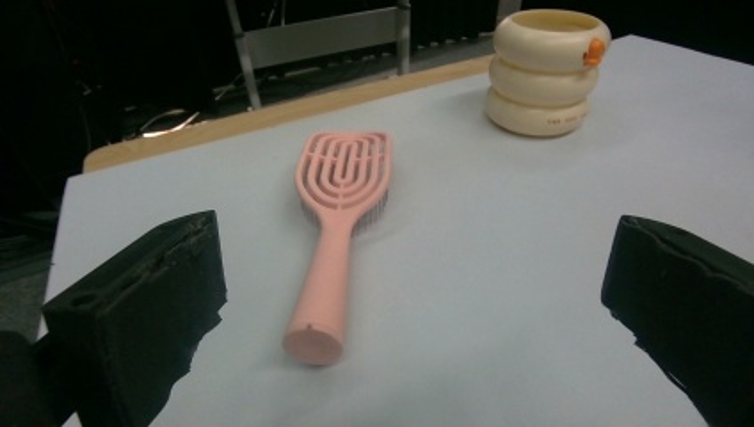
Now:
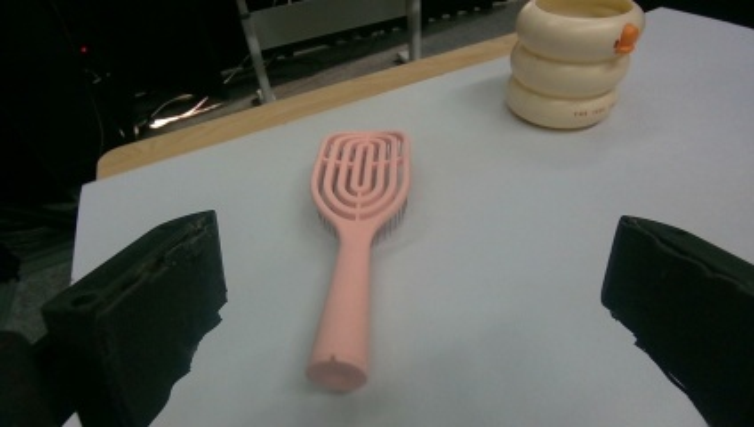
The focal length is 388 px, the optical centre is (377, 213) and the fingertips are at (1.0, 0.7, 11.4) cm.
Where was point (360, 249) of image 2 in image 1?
[341, 235]
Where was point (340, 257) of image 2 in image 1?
[321, 242]
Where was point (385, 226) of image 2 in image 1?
[365, 217]
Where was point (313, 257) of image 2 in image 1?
[296, 246]
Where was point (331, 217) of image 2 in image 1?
[314, 207]
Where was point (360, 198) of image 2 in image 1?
[342, 189]
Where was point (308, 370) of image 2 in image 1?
[285, 341]
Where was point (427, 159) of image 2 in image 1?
[409, 160]
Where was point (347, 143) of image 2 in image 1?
[332, 141]
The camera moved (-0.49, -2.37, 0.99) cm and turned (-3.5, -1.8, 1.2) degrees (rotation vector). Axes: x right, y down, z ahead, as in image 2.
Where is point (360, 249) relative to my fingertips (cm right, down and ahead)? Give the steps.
In image 1: (341, 235)
Lens distortion: small
Corrected for the turn = (341, 235) rotated by (3.5, 1.8, -1.2) degrees = (354, 212)
Parallax in y = 212 − 249 = -37 px
Pixels from centre = 212 − 213 = -1 px
Depth = (focal length × move down − pixels from centre × move ahead) / parallax = (388 × (-2.37) − (-1) × 0.99) / (-37) = (-919.56 − (-0.99)) / (-37) = -918.57 / (-37) = 24.8 cm
Right of the camera = (x − centre x) × depth / focal length = (360 − 377) × 24.8 / 388 = -1.1 cm
Down from the camera = (y − centre y) × depth / focal length = (249 − 213) × 24.8 / 388 = 2.3 cm
From the fingertips = (right, down, depth) − fingertips = (-1.1, 2.3, 24.8) − (1.0, 0.7, 11.4) = (-2.1, 1.6, 13.4) cm
Would closing now pinch that exact spot? no
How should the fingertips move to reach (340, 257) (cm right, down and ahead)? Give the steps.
In image 1: (321, 242)
Lens distortion: small
Corrected for the turn = (321, 242) rotated by (3.5, 1.8, -1.2) degrees = (334, 219)
Parallax in y = 219 − 257 = -38 px
Pixels from centre = 219 − 213 = 6 px
Depth = (focal length × move down − pixels from centre × move ahead) / parallax = (388 × (-2.37) − 6 × 0.99) / (-38) = (-919.56 − 5.94) / (-38) = -925.5 / (-38) = 24.4 cm
Right of the camera = (x − centre x) × depth / focal length = (340 − 377) × 24.4 / 388 = -2.3 cm
Down from the camera = (y − centre y) × depth / focal length = (257 − 213) × 24.4 / 388 = 2.8 cm
From the fingertips = (right, down, depth) − fingertips = (-2.3, 2.8, 24.4) − (1.0, 0.7, 11.4) = (-3.3, 2.1, 13.0) cm
Would closing now pinch that exact spot? no
